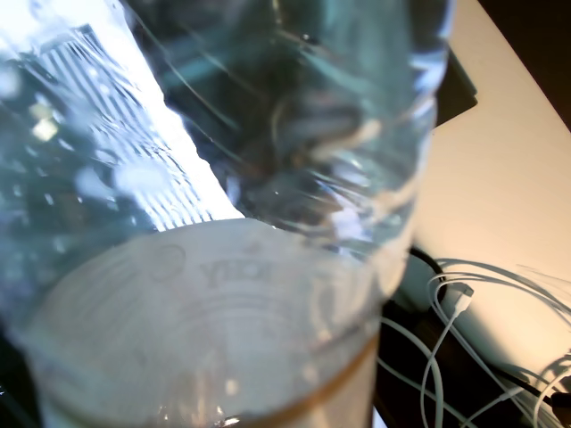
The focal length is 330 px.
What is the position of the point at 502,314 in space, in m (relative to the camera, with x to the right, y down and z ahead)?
(0.185, 0.065, 0.276)

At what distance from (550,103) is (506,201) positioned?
7.1cm

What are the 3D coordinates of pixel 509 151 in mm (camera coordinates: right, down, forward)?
(138, -49, 200)

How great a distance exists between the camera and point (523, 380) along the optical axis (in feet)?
0.98

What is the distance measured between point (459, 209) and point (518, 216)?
0.124 feet

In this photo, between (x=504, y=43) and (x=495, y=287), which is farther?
(x=495, y=287)

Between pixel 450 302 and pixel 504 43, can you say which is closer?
pixel 504 43

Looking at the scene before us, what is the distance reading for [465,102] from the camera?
202mm

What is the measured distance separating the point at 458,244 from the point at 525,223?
0.05 meters

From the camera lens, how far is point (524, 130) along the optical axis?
187 mm

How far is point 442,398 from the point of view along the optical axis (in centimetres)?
32.6

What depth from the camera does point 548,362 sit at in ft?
0.89

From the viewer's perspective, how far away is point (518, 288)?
0.25 metres

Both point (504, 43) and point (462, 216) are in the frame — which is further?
point (462, 216)

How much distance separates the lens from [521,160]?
7.80 inches

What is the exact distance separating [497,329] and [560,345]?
4.3 centimetres

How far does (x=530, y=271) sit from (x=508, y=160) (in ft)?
0.29

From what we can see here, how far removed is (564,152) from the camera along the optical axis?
0.581 ft

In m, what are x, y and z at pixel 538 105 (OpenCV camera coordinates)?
(0.134, -0.066, 0.172)

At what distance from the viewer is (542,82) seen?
0.16m

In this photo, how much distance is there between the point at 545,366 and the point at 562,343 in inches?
1.28
